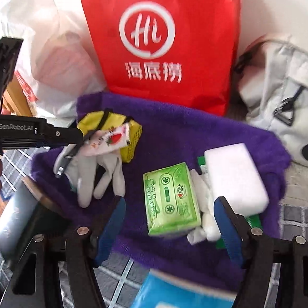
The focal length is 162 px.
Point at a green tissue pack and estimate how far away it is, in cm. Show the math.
Pixel: (172, 199)
Edge pixels: (144, 203), (195, 197)
Apparent size = √((195 - 144)² + (203 - 197)²) = 51 px
Physical size ≈ 5.4 cm
Distance from the camera = focal length × physical size / apparent size = 162 × 5.4 / 51 = 17.2 cm
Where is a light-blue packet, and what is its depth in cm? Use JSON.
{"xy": [187, 294], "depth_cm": 8.9}
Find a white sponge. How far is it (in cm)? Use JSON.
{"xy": [235, 175], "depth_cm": 15.4}
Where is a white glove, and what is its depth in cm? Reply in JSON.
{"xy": [85, 179], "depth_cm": 17.7}
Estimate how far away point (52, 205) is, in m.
0.144
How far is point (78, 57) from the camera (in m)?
0.238
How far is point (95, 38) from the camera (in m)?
0.196
